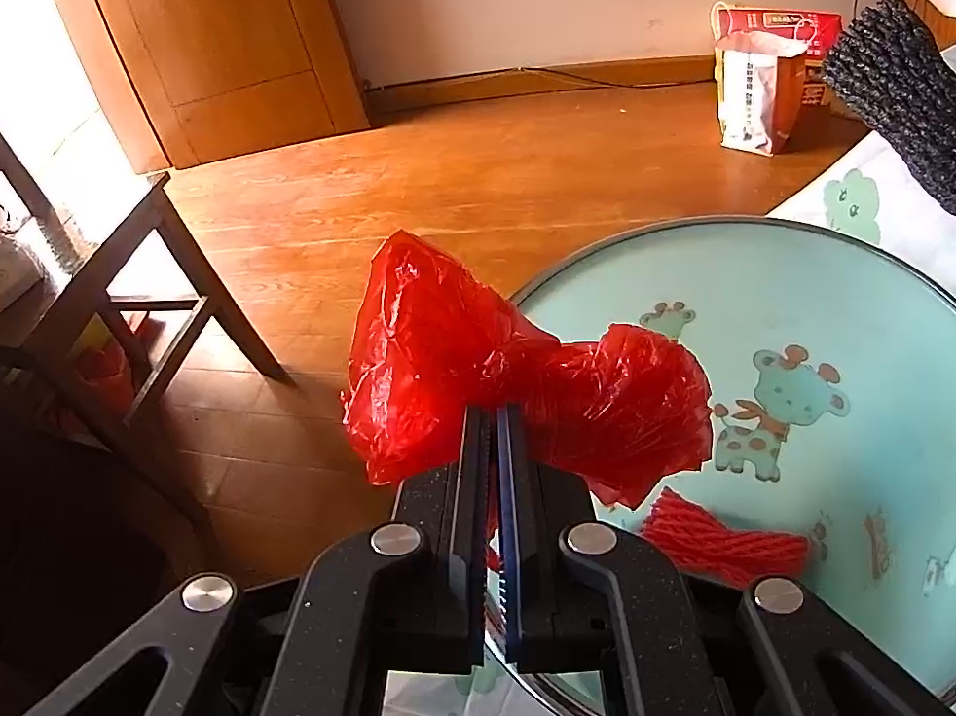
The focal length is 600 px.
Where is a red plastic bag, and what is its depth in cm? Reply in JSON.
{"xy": [616, 410], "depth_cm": 12.9}
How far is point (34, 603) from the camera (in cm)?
58.7
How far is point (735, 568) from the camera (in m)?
0.313
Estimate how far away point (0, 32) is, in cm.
215.5
